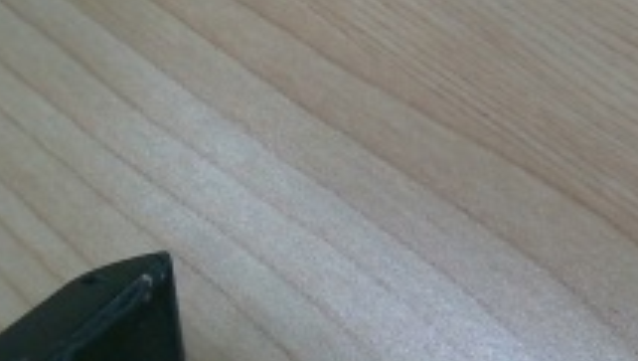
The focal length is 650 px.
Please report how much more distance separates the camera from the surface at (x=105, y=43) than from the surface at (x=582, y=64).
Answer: Approximately 22 millimeters
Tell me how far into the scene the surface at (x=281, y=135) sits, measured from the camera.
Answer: Approximately 123 millimeters
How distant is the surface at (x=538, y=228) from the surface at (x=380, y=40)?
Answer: Approximately 51 millimeters
